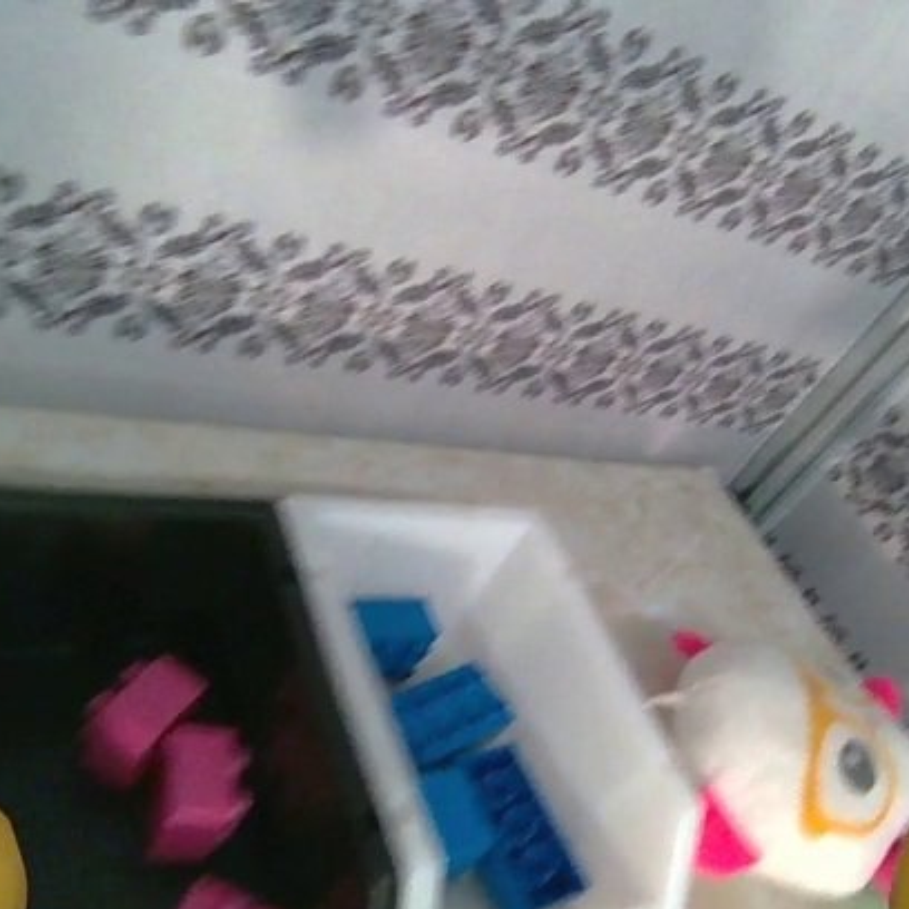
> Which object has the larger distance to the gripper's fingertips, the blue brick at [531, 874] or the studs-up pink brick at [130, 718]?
The blue brick.
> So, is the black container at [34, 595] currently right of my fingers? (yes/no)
No.
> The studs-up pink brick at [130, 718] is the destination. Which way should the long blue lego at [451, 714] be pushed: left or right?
Left.
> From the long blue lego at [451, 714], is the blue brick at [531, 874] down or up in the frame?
Down.
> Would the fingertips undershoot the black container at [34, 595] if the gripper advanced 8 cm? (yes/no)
Yes.
